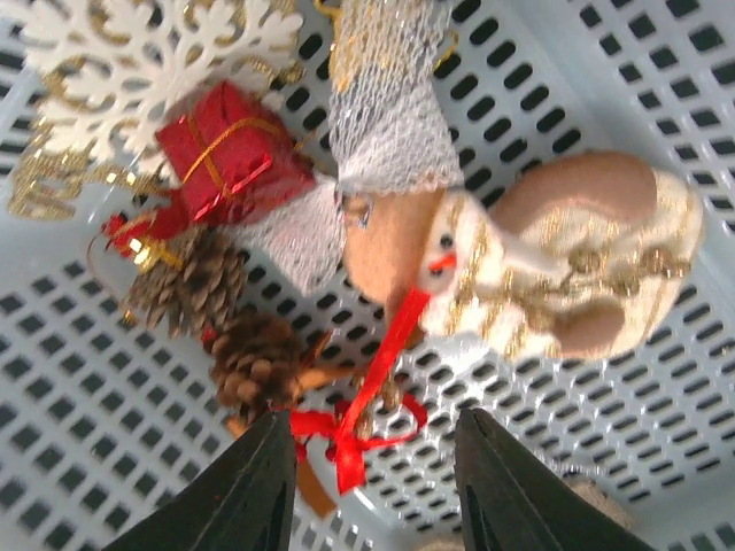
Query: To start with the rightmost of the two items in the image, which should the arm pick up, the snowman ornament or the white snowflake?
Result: the snowman ornament
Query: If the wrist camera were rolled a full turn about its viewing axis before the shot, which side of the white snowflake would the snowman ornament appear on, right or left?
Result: right
